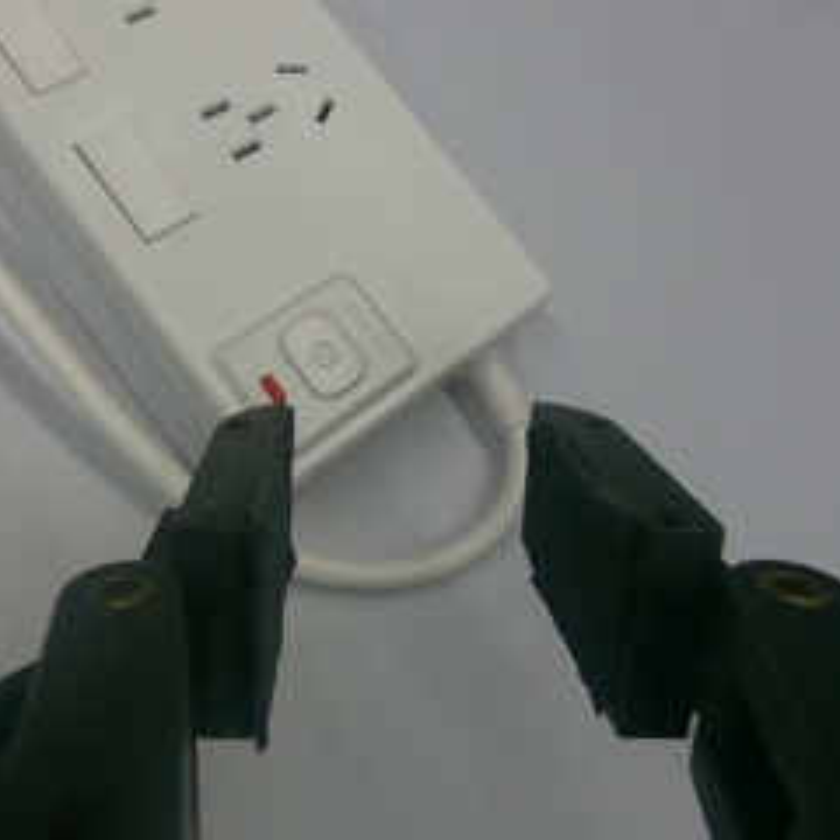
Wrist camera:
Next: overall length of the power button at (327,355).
About 19 millimeters
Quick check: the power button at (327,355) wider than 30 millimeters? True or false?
False
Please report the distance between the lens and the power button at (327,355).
About 165 millimeters
